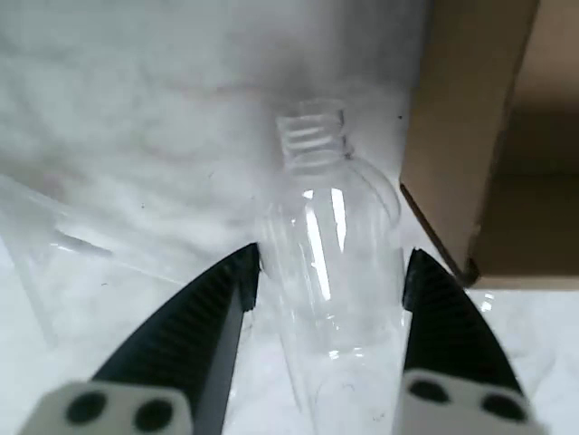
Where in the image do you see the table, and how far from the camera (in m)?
(137, 109), 0.126 m

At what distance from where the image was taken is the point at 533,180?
5.45 inches

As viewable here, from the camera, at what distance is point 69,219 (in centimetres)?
14.8

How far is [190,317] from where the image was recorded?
0.099 meters

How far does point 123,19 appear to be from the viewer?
0.115 metres

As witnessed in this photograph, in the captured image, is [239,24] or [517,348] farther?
[517,348]

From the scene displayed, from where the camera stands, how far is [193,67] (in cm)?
12.0

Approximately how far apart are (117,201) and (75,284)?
0.042m

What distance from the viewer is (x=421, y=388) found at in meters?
0.078

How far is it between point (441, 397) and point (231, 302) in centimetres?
5.6

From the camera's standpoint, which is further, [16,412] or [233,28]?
[16,412]

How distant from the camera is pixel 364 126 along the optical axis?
0.440 feet

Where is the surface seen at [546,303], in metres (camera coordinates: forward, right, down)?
(0.175, 0.106, 0.036)

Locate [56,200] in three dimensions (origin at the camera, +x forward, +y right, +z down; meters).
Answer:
(0.144, -0.085, -0.006)

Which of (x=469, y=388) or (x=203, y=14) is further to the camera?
(x=203, y=14)

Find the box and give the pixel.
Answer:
(470,136)

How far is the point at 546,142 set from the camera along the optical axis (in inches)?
5.46

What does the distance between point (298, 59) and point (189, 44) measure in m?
0.032

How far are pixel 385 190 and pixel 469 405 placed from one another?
81 mm
